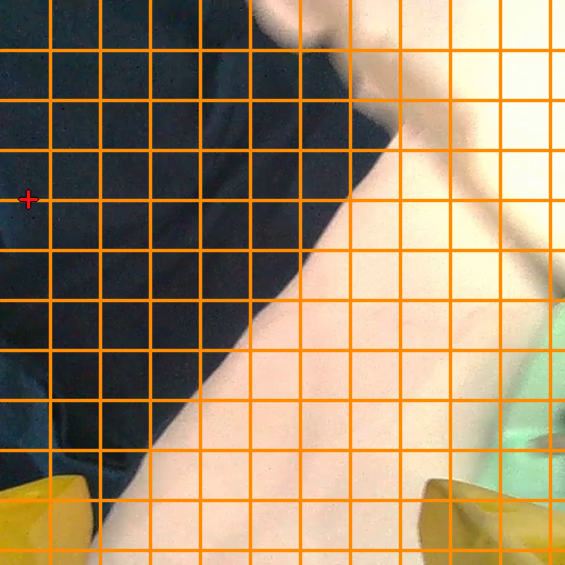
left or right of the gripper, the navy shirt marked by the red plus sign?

left

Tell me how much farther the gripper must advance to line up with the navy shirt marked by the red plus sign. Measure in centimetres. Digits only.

14.2

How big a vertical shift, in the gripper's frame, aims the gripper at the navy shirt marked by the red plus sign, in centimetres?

2.0 up

